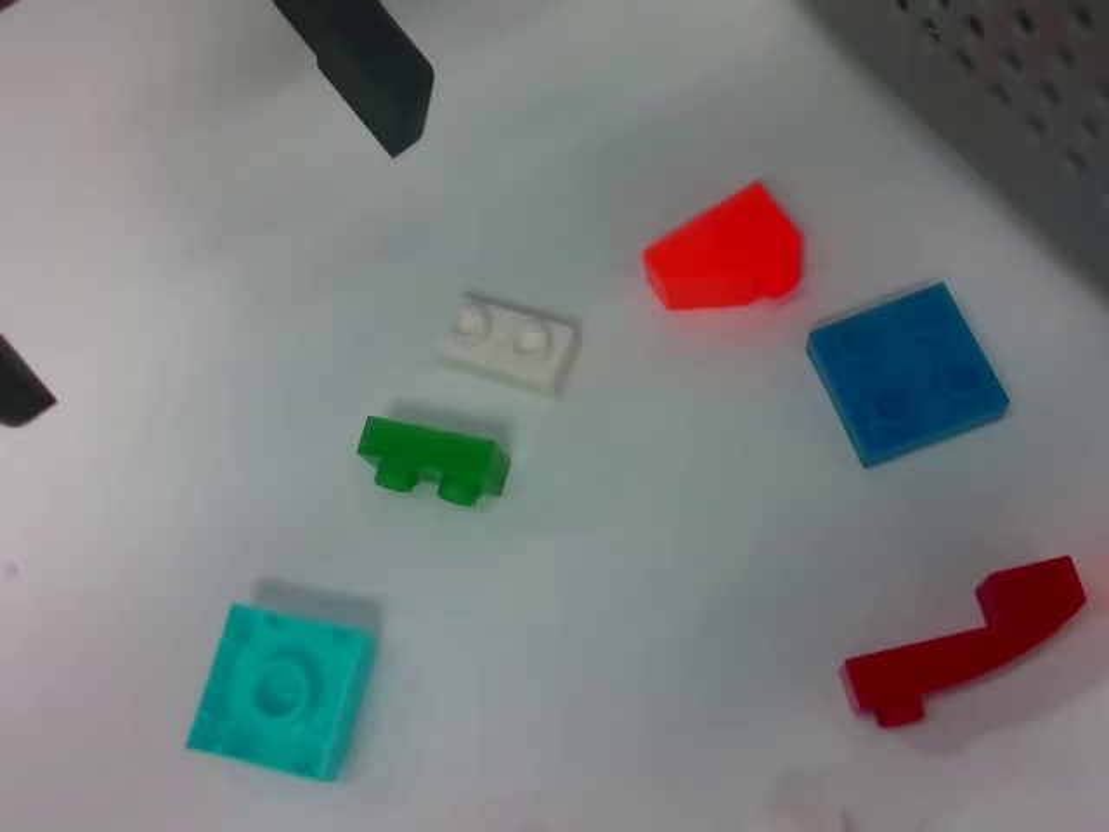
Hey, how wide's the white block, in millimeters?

19 mm, roughly.

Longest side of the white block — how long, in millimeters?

Estimated 31 mm.

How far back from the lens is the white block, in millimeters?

I'd say 245 mm.

